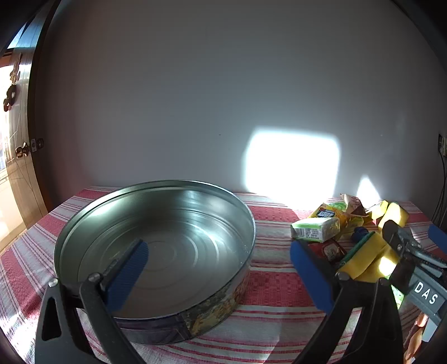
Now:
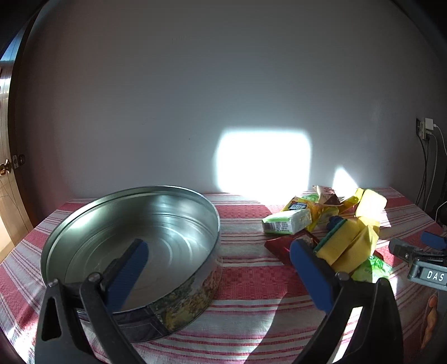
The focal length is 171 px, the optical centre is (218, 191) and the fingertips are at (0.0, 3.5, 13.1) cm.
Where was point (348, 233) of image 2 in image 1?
[375, 246]
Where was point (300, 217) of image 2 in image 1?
[330, 226]
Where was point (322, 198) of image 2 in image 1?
[349, 208]
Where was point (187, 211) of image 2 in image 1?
[214, 209]
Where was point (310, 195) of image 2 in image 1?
[336, 203]
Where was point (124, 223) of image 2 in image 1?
[147, 216]
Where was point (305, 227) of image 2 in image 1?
[333, 236]
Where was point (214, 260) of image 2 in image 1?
[248, 266]
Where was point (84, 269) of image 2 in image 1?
[101, 260]
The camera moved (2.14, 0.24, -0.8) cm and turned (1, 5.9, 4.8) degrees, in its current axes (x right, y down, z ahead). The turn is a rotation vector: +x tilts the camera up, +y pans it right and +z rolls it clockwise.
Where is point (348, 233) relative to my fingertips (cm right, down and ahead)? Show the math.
Match in image 1: (375, 246)
Lens distortion: too large to triangulate
Depth: about 15.5 cm
Right of the camera: about 15.3 cm
Down from the camera: about 5.0 cm
Offset = (right, down, depth) - fingertips = (15.3, 5.0, 15.5) - (0.0, 3.5, 13.1) = (15.3, 1.5, 2.4) cm
Between the fingers? no
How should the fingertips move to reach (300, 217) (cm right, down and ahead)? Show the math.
Match in image 1: (330, 226)
Lens distortion: too large to triangulate
Depth: about 21.5 cm
Right of the camera: about 11.2 cm
Down from the camera: about 3.7 cm
Offset = (right, down, depth) - fingertips = (11.2, 3.7, 21.5) - (0.0, 3.5, 13.1) = (11.2, 0.2, 8.4) cm
Between the fingers? no
